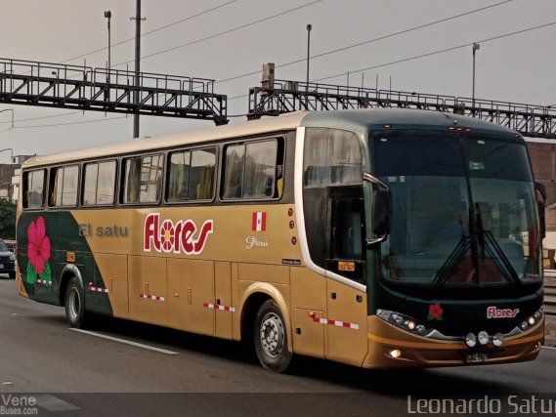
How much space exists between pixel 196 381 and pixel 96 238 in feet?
22.3

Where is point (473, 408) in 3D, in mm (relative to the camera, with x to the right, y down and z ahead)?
(1962, 2011, 10040)

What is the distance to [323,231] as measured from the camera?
11.5 m

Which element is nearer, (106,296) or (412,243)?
(412,243)

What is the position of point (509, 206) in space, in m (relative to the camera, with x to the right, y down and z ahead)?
(2.60, -0.02, 11.22)

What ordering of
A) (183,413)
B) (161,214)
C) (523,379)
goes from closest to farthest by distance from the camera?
(183,413), (523,379), (161,214)

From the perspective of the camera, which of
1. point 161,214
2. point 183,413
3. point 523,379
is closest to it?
point 183,413

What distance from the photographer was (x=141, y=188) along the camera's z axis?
16.5 metres

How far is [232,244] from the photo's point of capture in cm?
1360

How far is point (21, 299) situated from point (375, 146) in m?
18.1

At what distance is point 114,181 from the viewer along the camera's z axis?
17494 millimetres

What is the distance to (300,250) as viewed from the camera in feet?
39.2

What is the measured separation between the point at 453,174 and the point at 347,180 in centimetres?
118

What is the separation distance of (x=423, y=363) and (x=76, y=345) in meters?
7.12

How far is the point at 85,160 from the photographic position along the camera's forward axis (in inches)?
742

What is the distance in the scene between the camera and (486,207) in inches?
433

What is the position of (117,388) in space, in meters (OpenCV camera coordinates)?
(-1.79, 2.01, 11.21)

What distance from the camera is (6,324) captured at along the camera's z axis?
19.1 meters

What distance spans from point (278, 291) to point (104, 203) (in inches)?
249

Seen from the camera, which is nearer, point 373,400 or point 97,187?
point 373,400

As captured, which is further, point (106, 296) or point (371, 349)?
point (106, 296)

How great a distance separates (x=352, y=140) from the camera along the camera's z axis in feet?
36.8

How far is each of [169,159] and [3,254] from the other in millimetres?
27708
